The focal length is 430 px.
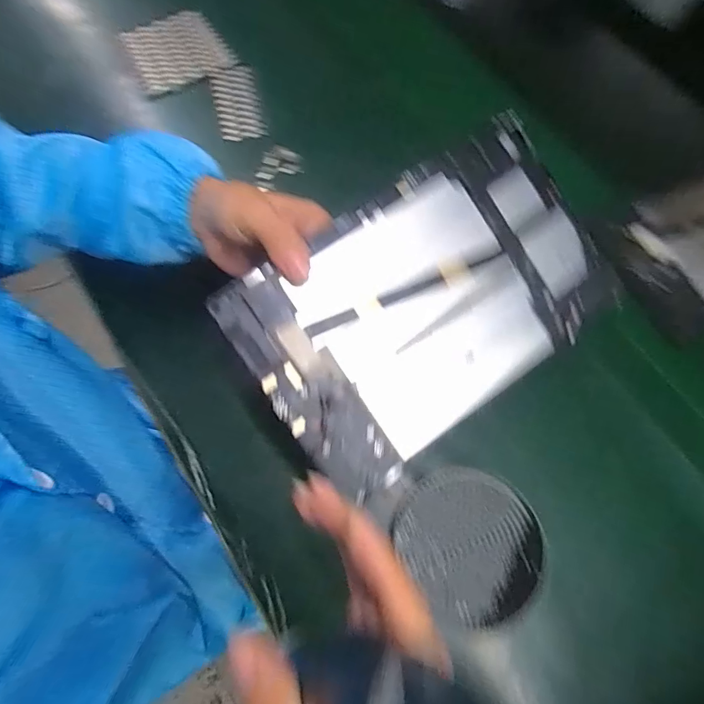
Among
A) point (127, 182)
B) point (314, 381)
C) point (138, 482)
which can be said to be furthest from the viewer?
point (138, 482)

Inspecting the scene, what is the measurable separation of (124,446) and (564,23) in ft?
2.31

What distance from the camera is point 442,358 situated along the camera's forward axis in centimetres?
27.6

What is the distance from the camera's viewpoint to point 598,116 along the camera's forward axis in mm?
560

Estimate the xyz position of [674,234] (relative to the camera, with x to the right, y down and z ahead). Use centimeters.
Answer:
(31.5, -11.4, 42.4)

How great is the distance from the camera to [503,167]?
0.29 m

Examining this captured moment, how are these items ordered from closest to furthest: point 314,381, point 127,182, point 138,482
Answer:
point 314,381, point 127,182, point 138,482

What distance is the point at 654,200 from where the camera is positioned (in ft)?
1.41

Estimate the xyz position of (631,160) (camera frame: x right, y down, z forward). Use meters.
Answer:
(0.374, -0.256, 0.584)

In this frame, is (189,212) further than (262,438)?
No

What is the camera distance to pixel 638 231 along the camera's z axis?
1.379 ft

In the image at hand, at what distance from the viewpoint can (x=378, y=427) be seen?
266mm

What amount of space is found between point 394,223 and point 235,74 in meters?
0.35

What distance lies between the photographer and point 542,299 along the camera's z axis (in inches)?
11.44

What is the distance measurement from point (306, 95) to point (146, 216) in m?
0.66

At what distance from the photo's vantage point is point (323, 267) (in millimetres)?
271

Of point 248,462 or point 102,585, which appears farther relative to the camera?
point 248,462

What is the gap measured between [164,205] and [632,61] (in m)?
0.60

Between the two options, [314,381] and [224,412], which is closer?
[314,381]

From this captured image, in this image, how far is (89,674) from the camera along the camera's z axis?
26.5 cm

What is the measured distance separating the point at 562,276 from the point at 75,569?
374mm

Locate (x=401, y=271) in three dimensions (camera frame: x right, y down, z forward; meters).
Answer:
(0.031, -0.051, 0.276)

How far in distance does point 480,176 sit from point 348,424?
0.601 feet
